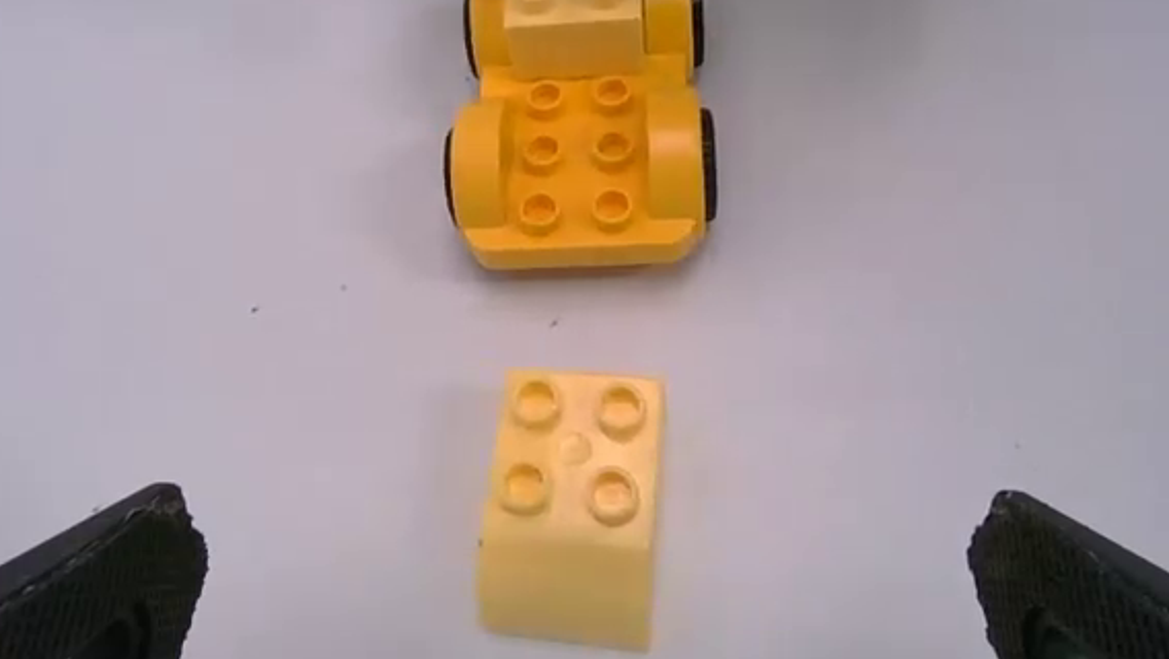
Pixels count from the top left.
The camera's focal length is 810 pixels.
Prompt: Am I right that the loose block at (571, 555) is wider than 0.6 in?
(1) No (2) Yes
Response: 2

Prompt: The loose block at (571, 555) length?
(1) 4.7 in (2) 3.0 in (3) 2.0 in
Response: 3

